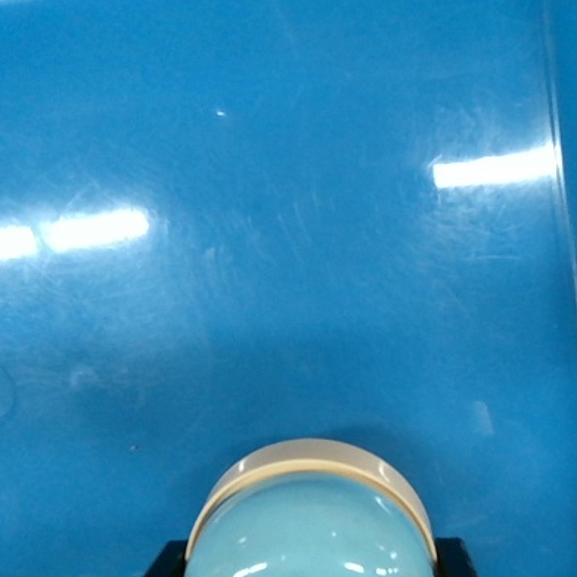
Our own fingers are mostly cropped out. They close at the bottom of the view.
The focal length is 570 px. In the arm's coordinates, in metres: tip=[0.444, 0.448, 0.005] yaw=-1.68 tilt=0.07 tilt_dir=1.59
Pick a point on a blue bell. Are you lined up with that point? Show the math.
Blue bell: pixel (312, 565)
Where the gripper would land: (313, 561)
Gap right in the image ≈ 0.007 m
Gap up in the image ≈ 0.023 m
Image right, in the arm's axes = (cos(yaw), sin(yaw)) = (cos(-1.68), sin(-1.68)) = (-0.109, -0.994)
Image up, in the arm's axes = (-sin(yaw), cos(yaw)) = (0.994, -0.109)
Move = gap right * image right + gap up * image up = 0.007 * (-0.109, -0.994) + 0.023 * (0.994, -0.109) = (0.022, -0.009) m
New position = tip + move = (0.444, 0.448) + (0.022, -0.009) = (0.466, 0.439) m
Length of the move = sqrt(0.022^2 + (-0.009)^2) = 0.024 m
Lined up (within 0.02 m)? 0.024 >= 0.02, so no
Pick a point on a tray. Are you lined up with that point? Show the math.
Tray: pixel (319, 189)
Where the gripper would land: (313, 561)
Gap right in the image ≈ 0.004 m
Gap up in the image ≈ 0.104 m
Image right, in the arm's axes = (cos(yaw), sin(yaw)) = (cos(-1.68), sin(-1.68)) = (-0.109, -0.994)
Image up, in the arm's axes = (-sin(yaw), cos(yaw)) = (0.994, -0.109)
Move = gap right * image right + gap up * image up = 0.004 * (-0.109, -0.994) + 0.104 * (0.994, -0.109) = (0.103, -0.015) m
New position = tip + move = (0.444, 0.448) + (0.103, -0.015) = (0.547, 0.433) m
Length of the move = sqrt(0.103^2 + (-0.015)^2) = 0.104 m
Lined up (within 0.02 m)? 0.104 >= 0.02, so no
